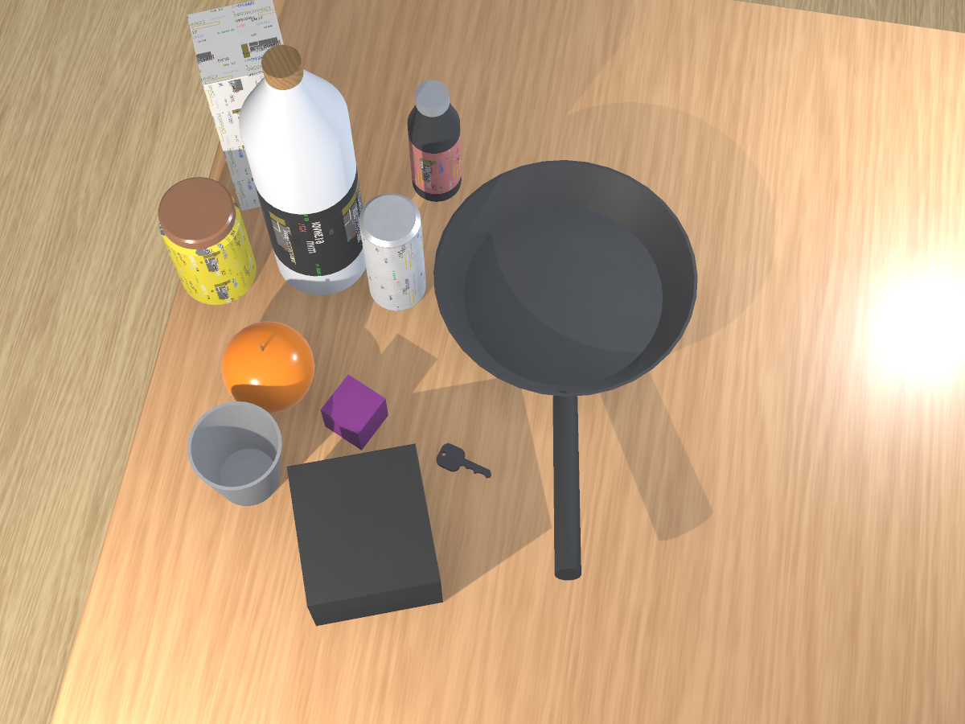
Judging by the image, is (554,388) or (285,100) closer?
(285,100)

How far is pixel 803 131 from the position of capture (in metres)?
1.428

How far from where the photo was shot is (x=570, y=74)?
1.454 meters

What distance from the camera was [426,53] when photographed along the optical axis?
1464 mm

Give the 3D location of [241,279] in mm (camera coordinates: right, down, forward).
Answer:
(-221, -75, 1326)

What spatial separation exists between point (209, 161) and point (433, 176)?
855 mm

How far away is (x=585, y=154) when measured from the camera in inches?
55.79

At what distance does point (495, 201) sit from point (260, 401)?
0.297 metres

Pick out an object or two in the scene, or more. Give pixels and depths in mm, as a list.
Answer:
- can (393, 251): 1236 mm
- box (364, 535): 1191 mm

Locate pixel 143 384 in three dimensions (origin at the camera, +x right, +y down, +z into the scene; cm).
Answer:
(-46.4, 3.0, 198.2)

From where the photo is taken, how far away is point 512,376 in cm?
130.1

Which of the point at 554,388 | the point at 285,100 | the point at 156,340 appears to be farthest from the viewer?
the point at 156,340

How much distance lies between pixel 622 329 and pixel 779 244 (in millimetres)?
178

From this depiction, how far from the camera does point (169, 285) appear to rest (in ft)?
6.696

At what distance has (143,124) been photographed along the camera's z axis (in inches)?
84.51

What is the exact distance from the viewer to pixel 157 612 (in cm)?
123.7

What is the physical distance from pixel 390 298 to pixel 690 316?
0.272 metres

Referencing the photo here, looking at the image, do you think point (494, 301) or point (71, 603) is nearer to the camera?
point (494, 301)
